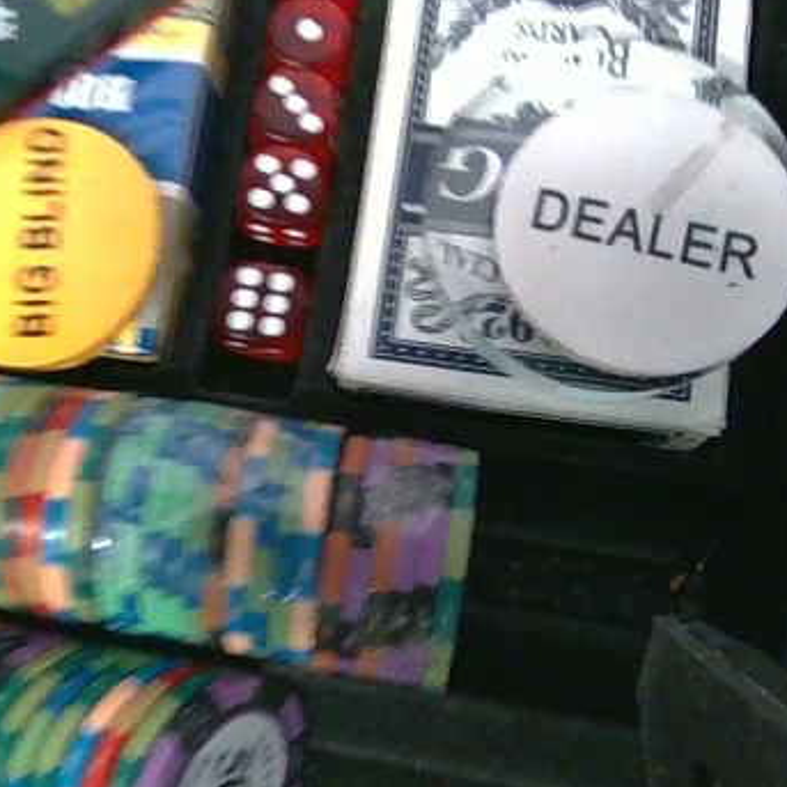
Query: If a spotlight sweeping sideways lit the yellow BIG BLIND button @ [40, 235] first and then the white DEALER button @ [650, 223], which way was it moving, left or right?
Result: right
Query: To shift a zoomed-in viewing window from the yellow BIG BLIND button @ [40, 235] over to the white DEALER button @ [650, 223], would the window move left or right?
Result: right
